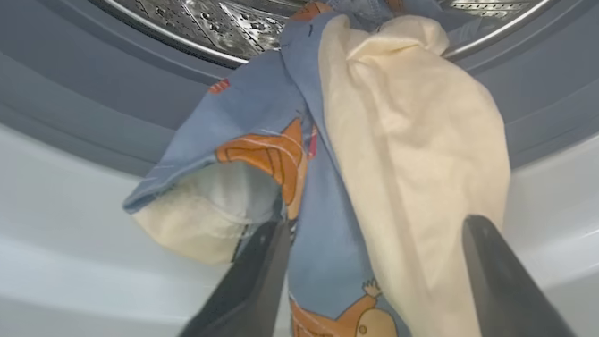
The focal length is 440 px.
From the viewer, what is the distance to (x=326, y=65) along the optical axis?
0.161 metres

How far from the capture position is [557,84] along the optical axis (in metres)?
0.152

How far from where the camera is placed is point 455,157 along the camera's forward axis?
144 millimetres

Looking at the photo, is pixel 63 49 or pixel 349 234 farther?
pixel 63 49

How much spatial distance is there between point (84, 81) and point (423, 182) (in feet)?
0.420

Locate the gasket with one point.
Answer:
[39, 82]

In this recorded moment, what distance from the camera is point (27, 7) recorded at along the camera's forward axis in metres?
0.179

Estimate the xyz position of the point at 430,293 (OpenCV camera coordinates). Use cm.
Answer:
(4.0, 3.9, 13.3)

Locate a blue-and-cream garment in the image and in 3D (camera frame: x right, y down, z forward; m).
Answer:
(408,135), at (0.037, -0.011, 0.148)

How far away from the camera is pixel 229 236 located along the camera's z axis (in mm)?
149

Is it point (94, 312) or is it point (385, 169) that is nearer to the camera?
point (385, 169)

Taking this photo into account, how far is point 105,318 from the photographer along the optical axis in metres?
0.225

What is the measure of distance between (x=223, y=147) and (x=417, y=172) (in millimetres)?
61

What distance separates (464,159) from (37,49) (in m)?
0.155

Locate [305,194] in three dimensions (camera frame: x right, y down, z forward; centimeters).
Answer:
(0.2, 0.8, 13.9)

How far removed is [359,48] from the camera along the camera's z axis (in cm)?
16.7

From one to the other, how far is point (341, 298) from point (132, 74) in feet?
0.399

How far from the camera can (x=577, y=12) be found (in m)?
0.156

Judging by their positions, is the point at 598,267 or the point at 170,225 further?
the point at 598,267
